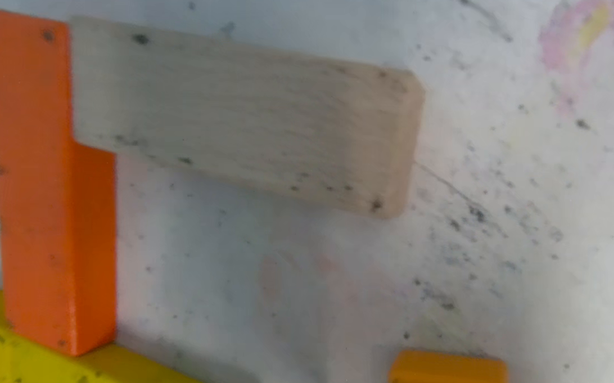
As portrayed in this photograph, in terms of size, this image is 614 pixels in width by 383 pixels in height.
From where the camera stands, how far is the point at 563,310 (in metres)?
0.072

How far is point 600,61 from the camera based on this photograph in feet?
0.223

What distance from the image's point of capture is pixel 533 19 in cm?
7.4

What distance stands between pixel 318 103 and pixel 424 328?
56 millimetres

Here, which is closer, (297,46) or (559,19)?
(559,19)

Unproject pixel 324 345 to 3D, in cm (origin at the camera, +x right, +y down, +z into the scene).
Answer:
(0.5, 4.0, 10.4)

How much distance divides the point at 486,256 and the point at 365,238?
0.030 metres

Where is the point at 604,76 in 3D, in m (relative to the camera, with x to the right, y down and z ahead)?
(0.058, -0.022, 0.068)

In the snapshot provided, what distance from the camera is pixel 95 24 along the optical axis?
0.112 metres

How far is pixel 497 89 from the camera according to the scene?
3.07 inches

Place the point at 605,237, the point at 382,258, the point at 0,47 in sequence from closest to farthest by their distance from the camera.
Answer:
the point at 605,237
the point at 382,258
the point at 0,47

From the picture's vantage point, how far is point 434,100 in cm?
8.5

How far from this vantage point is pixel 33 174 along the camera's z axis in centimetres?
13.0

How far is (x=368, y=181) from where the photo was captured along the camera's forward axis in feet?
0.268

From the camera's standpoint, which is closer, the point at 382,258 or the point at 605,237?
the point at 605,237

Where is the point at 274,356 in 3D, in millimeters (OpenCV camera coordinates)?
(-9, 46, 113)

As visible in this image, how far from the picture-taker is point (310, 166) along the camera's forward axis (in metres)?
0.089

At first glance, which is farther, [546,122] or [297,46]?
[297,46]

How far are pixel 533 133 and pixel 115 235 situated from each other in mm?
126

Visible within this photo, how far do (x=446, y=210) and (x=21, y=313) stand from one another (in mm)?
135

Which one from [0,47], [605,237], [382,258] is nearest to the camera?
[605,237]

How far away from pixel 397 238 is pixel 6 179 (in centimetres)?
11.4

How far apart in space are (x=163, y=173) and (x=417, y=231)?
0.077m
